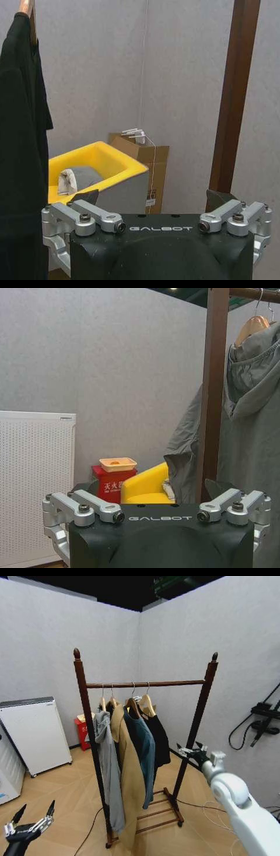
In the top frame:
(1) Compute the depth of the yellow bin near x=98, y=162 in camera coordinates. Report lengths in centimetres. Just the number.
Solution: 185.8
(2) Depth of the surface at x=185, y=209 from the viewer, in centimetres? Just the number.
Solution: 183.9
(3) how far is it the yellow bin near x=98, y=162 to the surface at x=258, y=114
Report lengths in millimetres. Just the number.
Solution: 1207
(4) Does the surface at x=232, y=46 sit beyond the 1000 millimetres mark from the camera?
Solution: no
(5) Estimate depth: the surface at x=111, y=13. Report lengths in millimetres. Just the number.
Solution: 2067
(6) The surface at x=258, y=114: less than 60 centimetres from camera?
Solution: no
